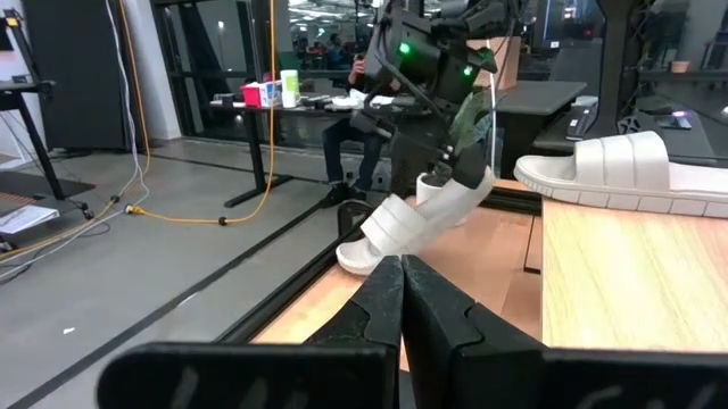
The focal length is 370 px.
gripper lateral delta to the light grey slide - Right by 23.3 centimeters
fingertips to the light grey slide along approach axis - 25.0 centimeters
